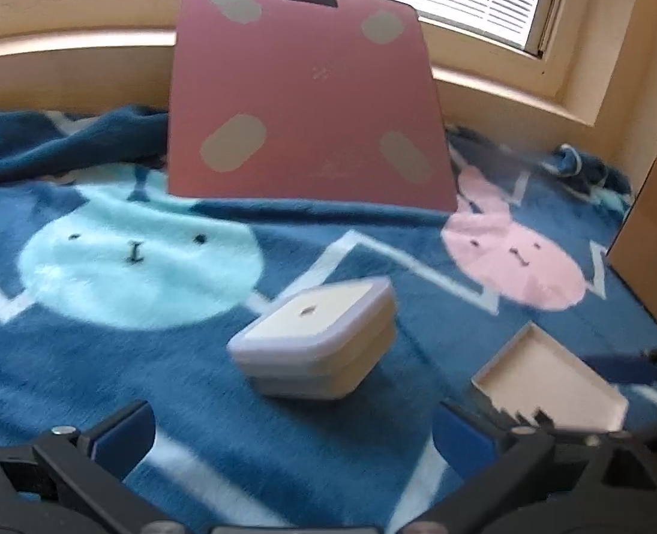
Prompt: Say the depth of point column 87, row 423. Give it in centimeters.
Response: roughly 16.2 centimeters

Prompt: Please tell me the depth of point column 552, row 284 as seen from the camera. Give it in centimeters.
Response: roughly 34.3 centimeters

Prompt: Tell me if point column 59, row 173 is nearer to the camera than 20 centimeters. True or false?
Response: false

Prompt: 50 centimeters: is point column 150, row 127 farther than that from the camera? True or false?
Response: false

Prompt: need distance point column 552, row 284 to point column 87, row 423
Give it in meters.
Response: roughly 0.347 meters

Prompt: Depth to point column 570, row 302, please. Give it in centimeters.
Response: roughly 32.8 centimeters

